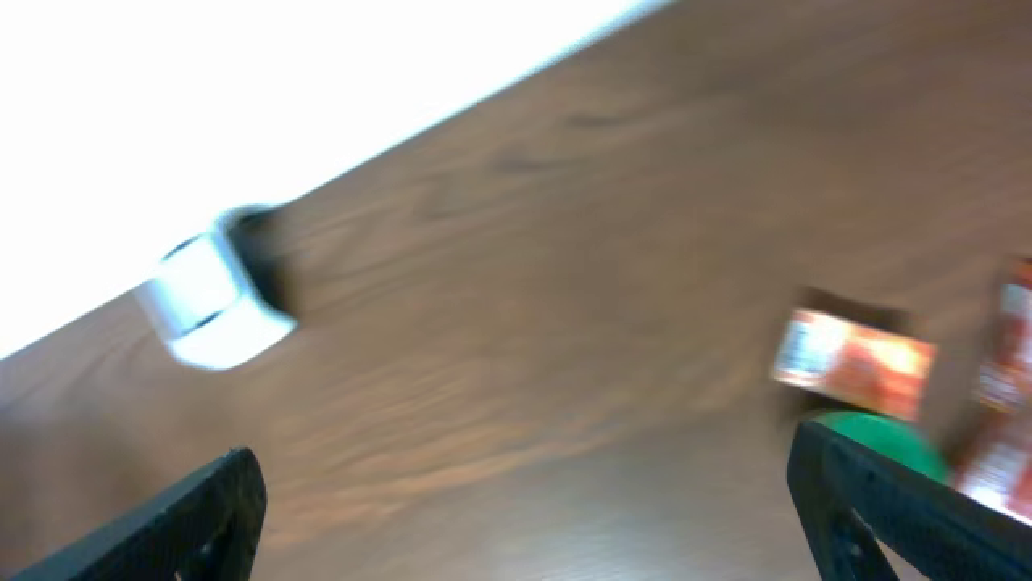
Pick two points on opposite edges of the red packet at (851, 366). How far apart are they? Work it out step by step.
True size: about 5.2 cm
Edges: (842, 400), (863, 327)
Size in pixels = sqrt((863 - 842)^2 + (400 - 327)^2) = 76 px
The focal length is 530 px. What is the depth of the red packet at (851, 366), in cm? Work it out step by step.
Depth = focal length * true size / size in pixels = 530 * 5.2 / 76 = 36.3 cm
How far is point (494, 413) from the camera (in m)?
0.461
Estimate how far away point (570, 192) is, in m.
0.480
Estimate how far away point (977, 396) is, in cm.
34.0
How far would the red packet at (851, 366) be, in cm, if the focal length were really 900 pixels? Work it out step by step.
Depth = focal length * true size / size in pixels = 900 * 5.2 / 76 = 61.6 cm
